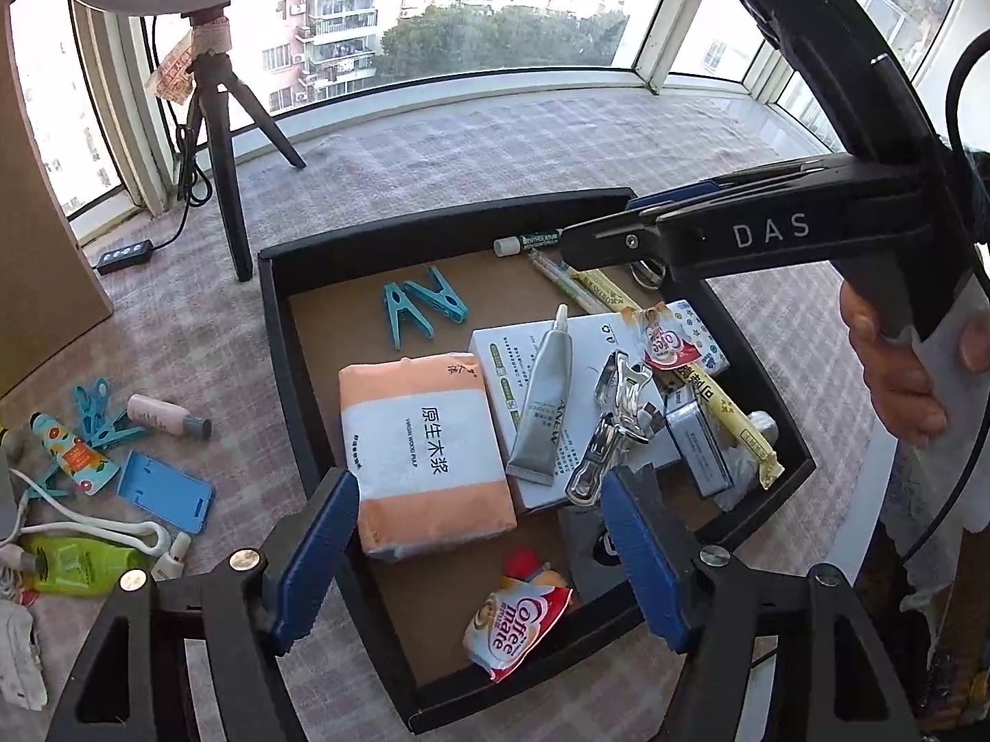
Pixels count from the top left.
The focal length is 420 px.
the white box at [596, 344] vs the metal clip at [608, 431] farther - The white box
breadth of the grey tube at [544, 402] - 0.025 meters
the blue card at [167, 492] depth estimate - 0.213 meters
